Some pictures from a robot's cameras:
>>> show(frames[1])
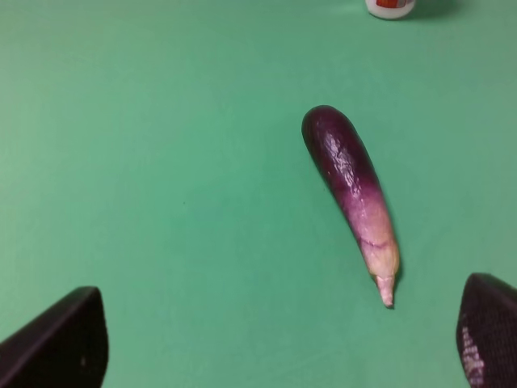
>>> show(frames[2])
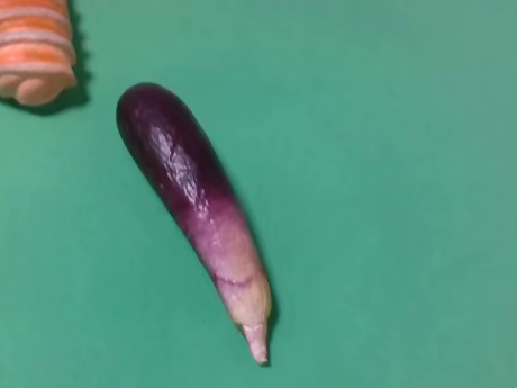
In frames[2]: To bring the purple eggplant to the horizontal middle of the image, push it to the right.
